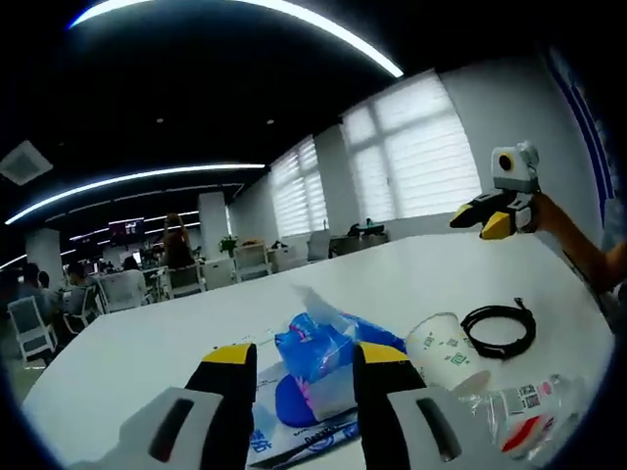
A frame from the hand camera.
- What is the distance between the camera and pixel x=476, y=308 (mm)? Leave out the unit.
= 272
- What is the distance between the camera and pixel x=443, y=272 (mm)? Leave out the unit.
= 529
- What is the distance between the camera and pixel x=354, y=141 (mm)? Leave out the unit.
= 2698
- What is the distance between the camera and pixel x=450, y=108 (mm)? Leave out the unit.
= 1504
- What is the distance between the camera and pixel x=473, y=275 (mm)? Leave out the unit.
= 430
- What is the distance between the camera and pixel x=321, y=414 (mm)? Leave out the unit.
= 133
